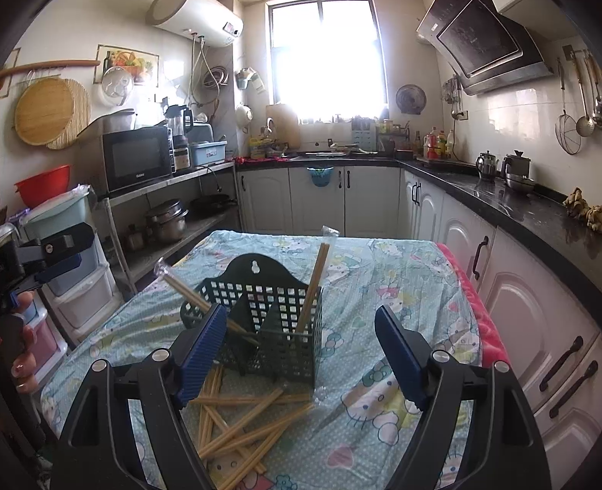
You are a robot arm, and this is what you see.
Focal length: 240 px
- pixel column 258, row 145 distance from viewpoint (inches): 80
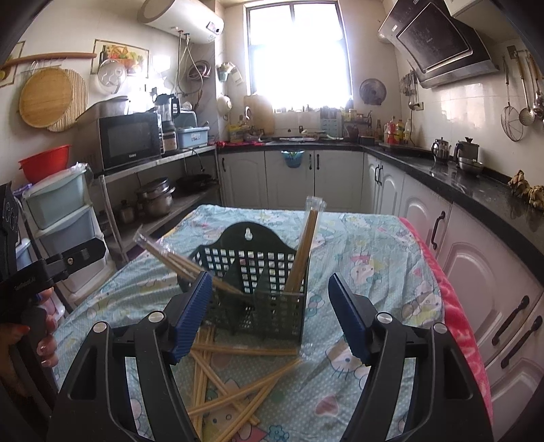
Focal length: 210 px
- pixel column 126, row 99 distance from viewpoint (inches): 28
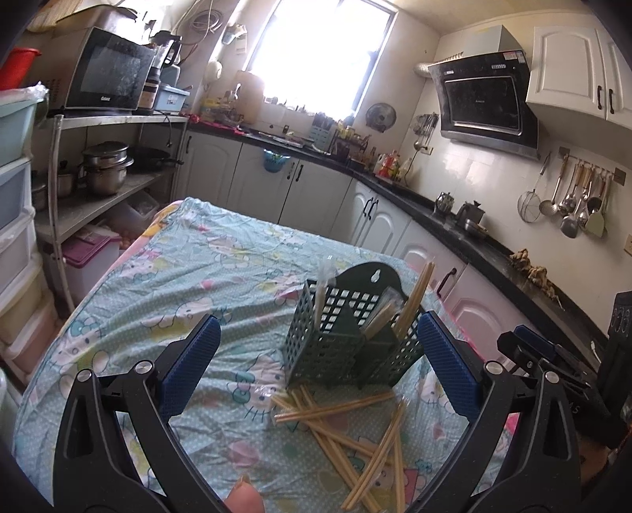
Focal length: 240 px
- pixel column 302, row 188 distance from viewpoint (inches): 66
